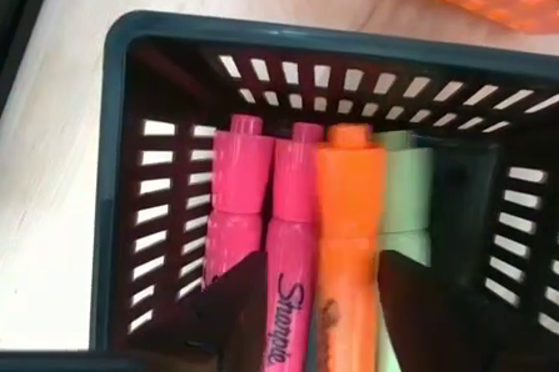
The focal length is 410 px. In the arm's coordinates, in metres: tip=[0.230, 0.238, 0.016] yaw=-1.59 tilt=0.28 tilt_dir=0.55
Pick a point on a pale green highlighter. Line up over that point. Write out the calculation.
Pale green highlighter: at (407, 197)
Where the gripper would land: (327, 271)
Offset right in the picture ≈ 0.021 m
Offset up in the picture ≈ 0.020 m
Picture right, in the arm's axes = (cos(yaw), sin(yaw)) = (cos(-1.59), sin(-1.59)) = (-0.019, -1.000)
Picture up, in the arm's axes = (-sin(yaw), cos(yaw)) = (1.000, -0.019)
Move = offset right × picture right + offset up × picture up = 0.021 × (-0.019, -1.000) + 0.020 × (1.000, -0.019) = (0.020, -0.021) m
Goal = tip + move = (0.230, 0.238) + (0.020, -0.021) = (0.250, 0.217) m
Distance to move = √(0.020² + (-0.021)²) = 0.029 m
Lined up to begin with (within 0.02 m)? 0.029 ≥ 0.02, so no
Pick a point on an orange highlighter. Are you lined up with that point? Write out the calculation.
Orange highlighter: at (347, 240)
Where the gripper would land: (327, 271)
Offset right in the picture ≈ 0.006 m
Offset up in the picture ≈ 0.011 m
Picture right, in the arm's axes = (cos(yaw), sin(yaw)) = (cos(-1.59), sin(-1.59)) = (-0.019, -1.000)
Picture up, in the arm's axes = (-sin(yaw), cos(yaw)) = (1.000, -0.019)
Move = offset right × picture right + offset up × picture up = 0.006 × (-0.019, -1.000) + 0.011 × (1.000, -0.019) = (0.011, -0.006) m
Goal = tip + move = (0.230, 0.238) + (0.011, -0.006) = (0.241, 0.232) m
Distance to move = √(0.011² + (-0.006)²) = 0.013 m
Lined up (within 0.02 m)? 0.013 < 0.02, so yes
